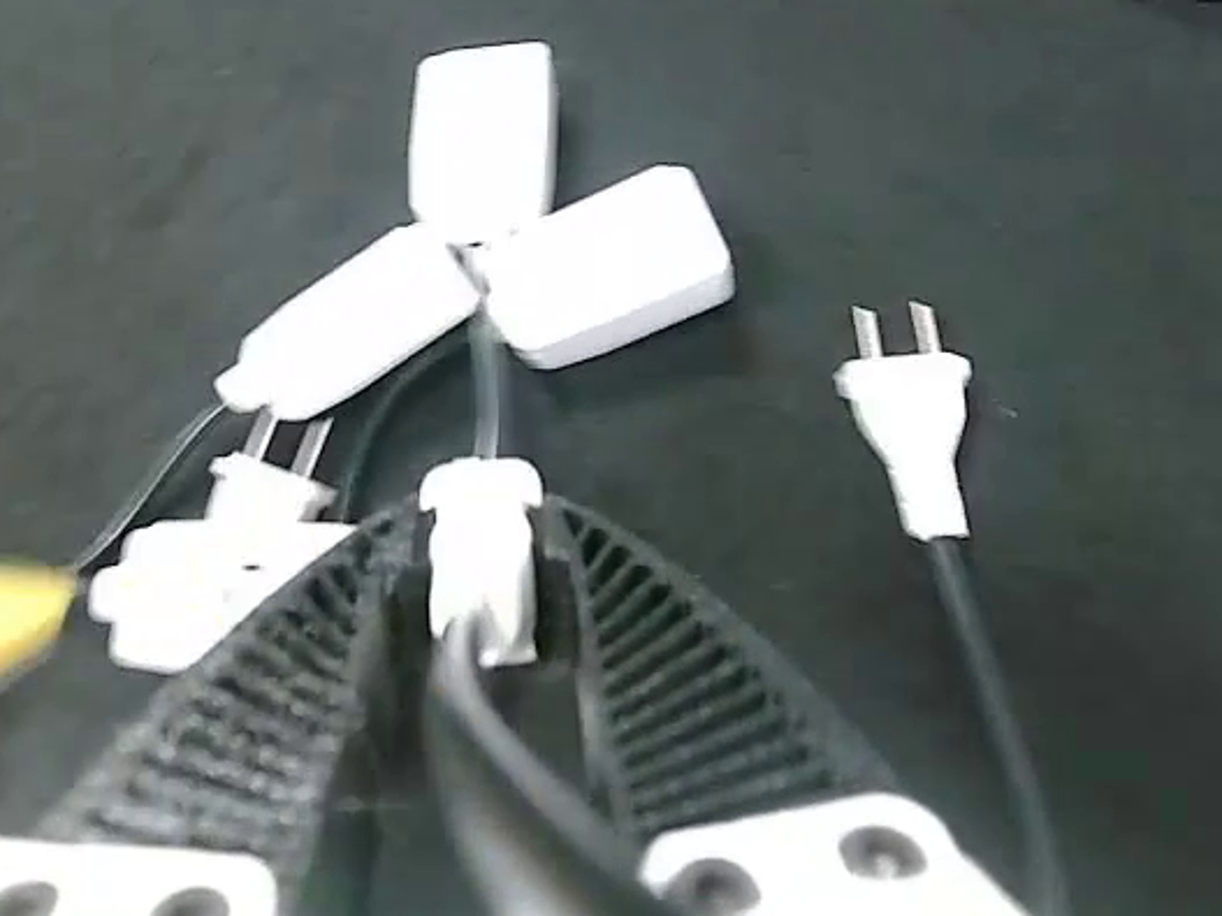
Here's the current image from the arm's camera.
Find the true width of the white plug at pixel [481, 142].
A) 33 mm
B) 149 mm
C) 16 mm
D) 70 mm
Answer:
A) 33 mm
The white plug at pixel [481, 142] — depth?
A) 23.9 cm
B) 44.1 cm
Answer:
A) 23.9 cm
